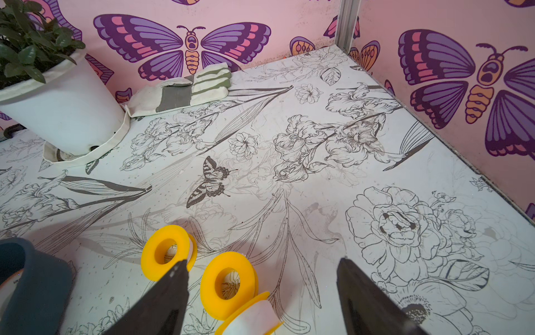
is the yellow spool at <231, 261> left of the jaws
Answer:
yes
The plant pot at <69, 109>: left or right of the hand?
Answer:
left
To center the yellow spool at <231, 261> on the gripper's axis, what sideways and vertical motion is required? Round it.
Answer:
left: 0.04 meters, down: 0.09 meters
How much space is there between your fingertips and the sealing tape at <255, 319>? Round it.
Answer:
0.09 meters
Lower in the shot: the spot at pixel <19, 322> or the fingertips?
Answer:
the spot at pixel <19, 322>
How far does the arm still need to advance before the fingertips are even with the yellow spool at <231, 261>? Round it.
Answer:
0.08 meters
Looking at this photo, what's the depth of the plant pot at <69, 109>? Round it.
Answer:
0.31 meters
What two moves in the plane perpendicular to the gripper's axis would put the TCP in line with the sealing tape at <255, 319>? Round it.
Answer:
left: 0.01 meters, down: 0.09 meters
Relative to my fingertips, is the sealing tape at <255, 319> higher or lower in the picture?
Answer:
lower
